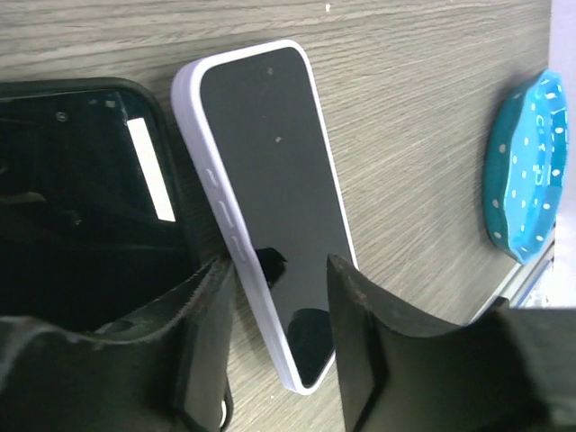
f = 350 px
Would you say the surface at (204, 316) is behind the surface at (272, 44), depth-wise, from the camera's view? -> No.
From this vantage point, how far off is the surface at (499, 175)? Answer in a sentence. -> The depth is 0.311 meters.
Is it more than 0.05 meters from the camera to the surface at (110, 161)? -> Yes.
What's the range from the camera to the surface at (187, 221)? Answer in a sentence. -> The surface at (187, 221) sits about 0.133 meters away.
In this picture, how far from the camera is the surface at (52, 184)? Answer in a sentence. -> I'd estimate 0.102 meters.
